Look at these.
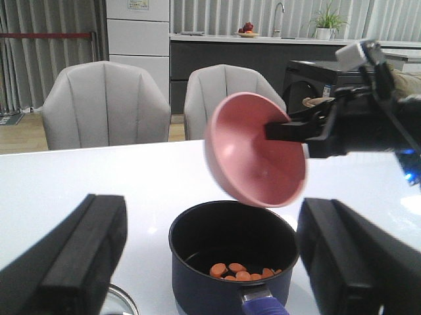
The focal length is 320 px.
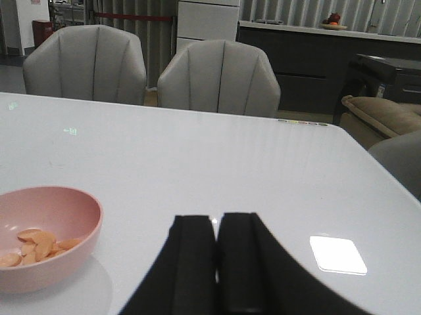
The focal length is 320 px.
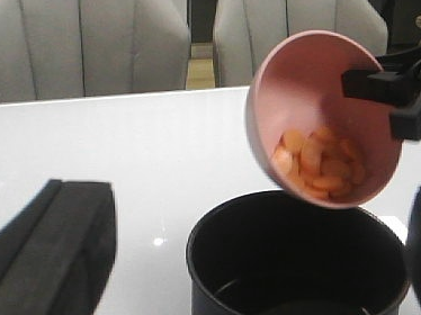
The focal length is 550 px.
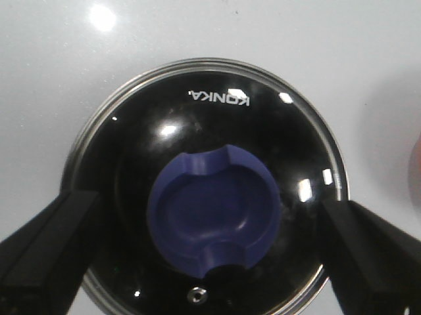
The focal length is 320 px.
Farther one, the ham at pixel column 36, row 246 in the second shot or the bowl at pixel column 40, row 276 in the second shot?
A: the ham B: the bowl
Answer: A
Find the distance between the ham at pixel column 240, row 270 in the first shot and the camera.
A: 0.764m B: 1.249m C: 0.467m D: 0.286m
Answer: C
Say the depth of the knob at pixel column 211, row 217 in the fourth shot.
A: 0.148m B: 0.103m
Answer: A
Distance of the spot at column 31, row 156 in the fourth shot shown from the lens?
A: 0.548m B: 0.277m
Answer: B
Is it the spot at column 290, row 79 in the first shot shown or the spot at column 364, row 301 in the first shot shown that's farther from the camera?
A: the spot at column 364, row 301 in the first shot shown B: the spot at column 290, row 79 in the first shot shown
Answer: B
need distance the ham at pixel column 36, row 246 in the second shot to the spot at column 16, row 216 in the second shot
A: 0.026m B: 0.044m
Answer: B
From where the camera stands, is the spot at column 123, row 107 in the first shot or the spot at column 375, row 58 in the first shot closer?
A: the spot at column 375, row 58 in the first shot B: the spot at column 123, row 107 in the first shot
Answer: A
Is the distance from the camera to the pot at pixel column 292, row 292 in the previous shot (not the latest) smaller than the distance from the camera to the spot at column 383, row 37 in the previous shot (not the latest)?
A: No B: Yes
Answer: B
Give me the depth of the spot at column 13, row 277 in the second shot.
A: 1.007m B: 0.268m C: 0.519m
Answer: B
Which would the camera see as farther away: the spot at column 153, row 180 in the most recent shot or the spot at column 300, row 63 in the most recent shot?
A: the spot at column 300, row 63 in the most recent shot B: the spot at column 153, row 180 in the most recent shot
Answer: A
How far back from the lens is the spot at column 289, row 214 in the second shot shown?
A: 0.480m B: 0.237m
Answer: A
